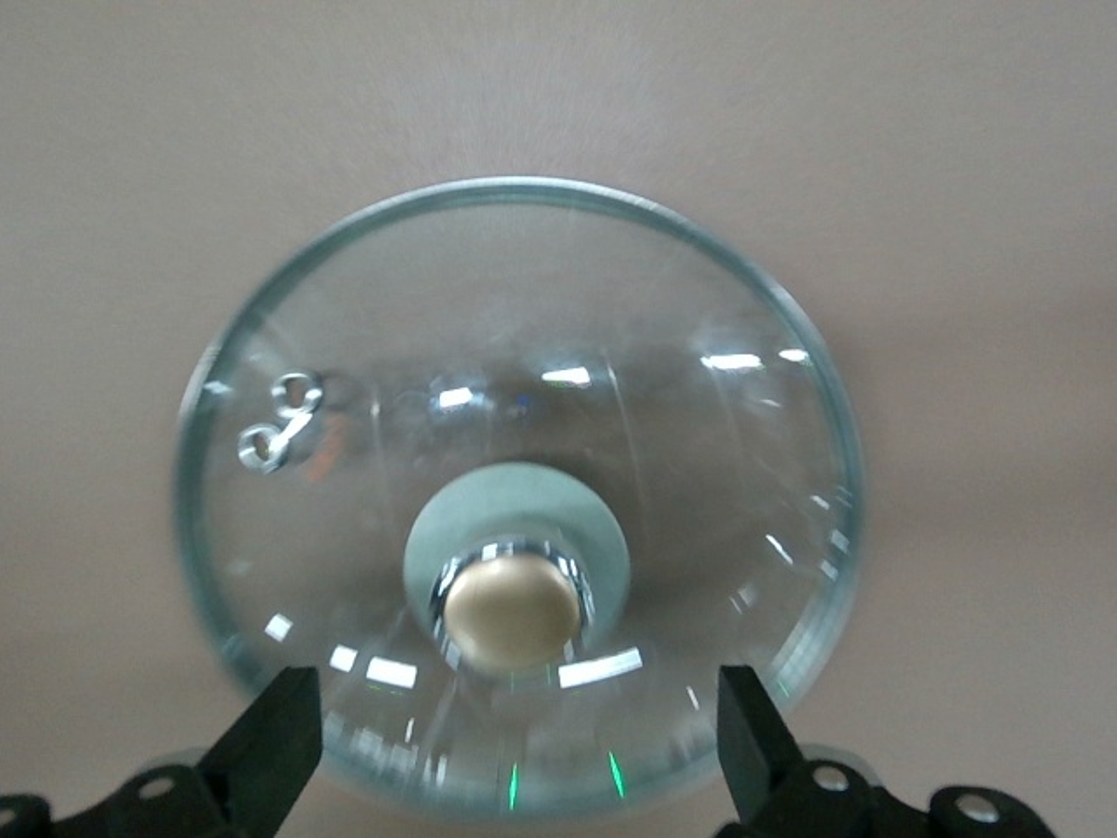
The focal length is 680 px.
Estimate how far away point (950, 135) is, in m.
0.21
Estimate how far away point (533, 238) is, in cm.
21.3
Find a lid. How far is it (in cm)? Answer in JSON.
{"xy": [526, 367], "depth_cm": 22.3}
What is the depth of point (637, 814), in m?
0.27
